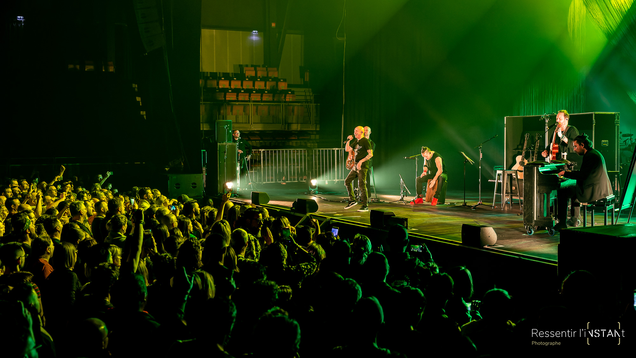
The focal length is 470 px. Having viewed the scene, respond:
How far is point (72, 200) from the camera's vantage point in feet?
18.9

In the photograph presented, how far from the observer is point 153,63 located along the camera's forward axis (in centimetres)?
1380

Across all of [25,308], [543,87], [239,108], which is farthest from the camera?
[239,108]

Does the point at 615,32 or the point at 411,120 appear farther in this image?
the point at 411,120

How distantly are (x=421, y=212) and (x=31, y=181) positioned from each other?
883cm

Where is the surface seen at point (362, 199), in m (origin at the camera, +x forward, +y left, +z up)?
(8.16, -0.78, -0.35)

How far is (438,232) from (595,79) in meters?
8.91

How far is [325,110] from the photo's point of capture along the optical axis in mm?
17547

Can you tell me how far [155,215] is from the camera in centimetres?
445

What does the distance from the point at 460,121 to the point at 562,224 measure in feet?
26.2

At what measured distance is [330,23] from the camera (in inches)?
719

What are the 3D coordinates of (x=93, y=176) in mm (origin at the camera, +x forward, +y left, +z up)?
(12422, 5996, 68)

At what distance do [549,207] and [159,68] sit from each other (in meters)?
10.8

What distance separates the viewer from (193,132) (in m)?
10.5

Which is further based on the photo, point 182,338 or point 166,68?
point 166,68

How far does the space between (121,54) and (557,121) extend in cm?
1460

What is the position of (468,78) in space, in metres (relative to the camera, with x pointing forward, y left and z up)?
(13.03, -4.22, 2.82)

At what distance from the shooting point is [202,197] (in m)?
10.4

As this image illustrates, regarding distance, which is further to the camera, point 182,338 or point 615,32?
point 615,32

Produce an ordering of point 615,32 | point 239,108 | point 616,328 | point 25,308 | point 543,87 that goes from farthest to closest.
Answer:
point 239,108, point 543,87, point 615,32, point 616,328, point 25,308

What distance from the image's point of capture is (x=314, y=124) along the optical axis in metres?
17.7

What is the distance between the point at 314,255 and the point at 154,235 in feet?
4.24

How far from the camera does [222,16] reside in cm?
1873
